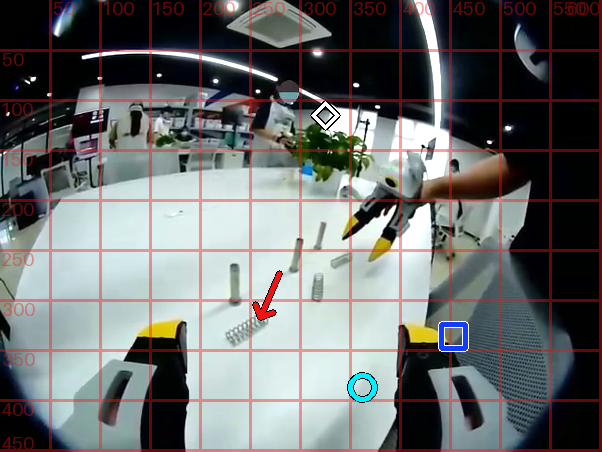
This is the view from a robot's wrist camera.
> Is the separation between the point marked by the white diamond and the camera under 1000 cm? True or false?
true
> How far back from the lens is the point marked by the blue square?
roughly 20.9 cm
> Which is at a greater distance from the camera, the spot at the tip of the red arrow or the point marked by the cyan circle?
the spot at the tip of the red arrow
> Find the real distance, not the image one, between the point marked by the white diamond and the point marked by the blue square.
roughly 607.1 cm
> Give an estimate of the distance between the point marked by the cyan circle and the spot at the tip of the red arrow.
roughly 14.3 cm
